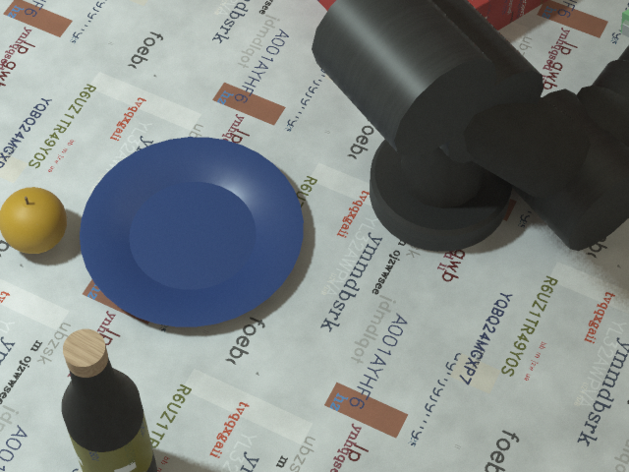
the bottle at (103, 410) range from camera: 1.05 meters
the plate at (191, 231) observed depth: 1.32 meters
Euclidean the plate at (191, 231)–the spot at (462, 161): 0.28 meters
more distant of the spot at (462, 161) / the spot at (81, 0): the spot at (81, 0)
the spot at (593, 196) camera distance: 1.24 meters
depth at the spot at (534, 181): 1.24 meters
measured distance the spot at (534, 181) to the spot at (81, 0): 0.53 meters
